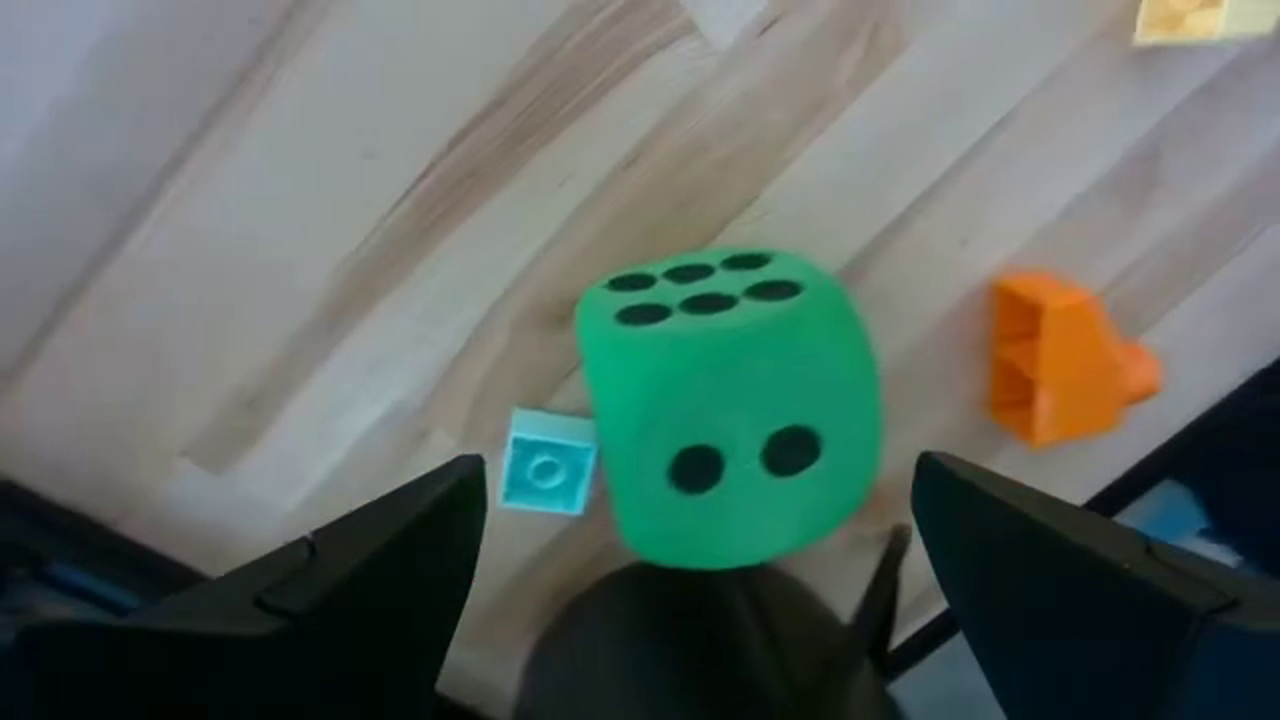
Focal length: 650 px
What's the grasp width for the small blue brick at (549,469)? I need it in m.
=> 0.031 m
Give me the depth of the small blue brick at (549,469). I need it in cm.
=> 23.9 cm
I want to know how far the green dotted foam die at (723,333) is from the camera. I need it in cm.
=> 15.1 cm
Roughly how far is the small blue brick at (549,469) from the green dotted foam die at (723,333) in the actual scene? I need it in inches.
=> 4.4 in
